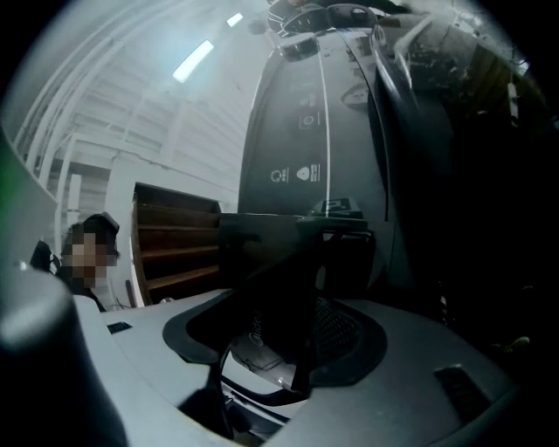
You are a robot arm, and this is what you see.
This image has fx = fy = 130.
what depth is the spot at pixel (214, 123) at 1.843 m
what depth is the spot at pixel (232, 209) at 2.099 m
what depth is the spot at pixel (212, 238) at 1.695 m
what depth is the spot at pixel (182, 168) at 1.332 m
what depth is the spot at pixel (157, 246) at 1.012 m
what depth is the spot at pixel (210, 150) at 1.908 m
